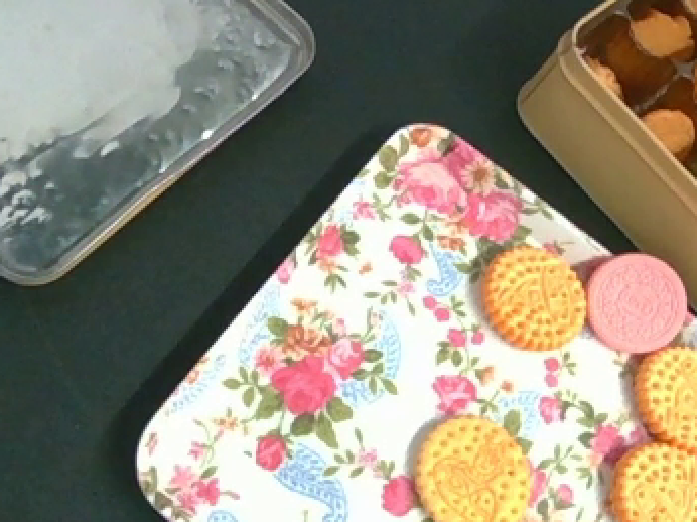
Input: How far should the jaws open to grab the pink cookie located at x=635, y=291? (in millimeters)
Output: ~45 mm.
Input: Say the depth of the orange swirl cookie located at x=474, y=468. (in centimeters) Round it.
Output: ~35 cm.
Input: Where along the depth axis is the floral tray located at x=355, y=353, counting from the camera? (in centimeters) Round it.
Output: ~37 cm.
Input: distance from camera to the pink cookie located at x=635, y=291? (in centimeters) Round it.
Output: ~39 cm.
